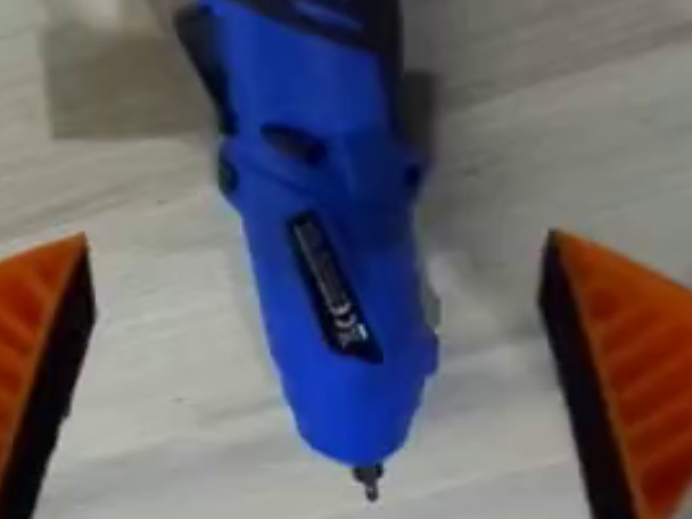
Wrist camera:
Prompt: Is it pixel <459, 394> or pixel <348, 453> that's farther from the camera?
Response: Pixel <459, 394>.

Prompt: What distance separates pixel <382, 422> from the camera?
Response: Approximately 278 millimeters.

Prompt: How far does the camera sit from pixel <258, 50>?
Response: Approximately 222 millimeters.

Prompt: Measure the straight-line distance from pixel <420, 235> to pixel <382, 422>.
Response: Approximately 59 millimeters.

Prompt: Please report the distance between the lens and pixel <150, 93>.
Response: Approximately 263 millimeters.

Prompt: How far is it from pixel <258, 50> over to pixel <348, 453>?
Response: Approximately 126 millimeters.

